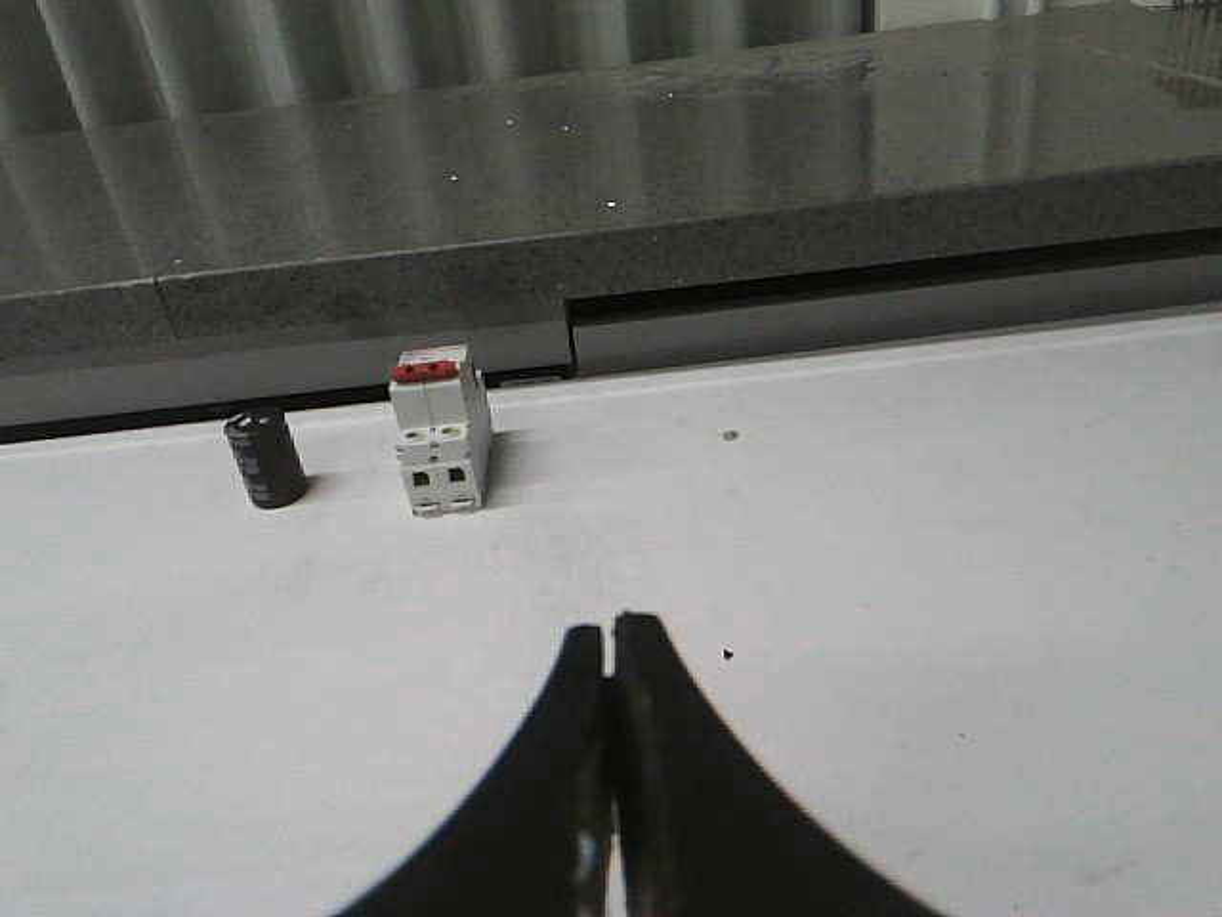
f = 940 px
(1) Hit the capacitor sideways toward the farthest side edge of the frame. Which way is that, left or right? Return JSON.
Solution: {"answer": "right"}
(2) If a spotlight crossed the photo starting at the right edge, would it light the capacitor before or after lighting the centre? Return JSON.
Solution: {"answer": "after"}
